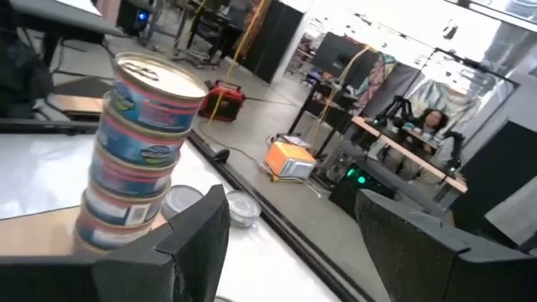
Projected onto the approach axis, the distance from the fingertips to the blue-and-red salmon tin at (159, 92) comes to 14.7 cm.
In its own frame, the gripper should go toward the blue-and-red salmon tin at (159, 92) by 11.0 cm to the left and 2.1 cm up.
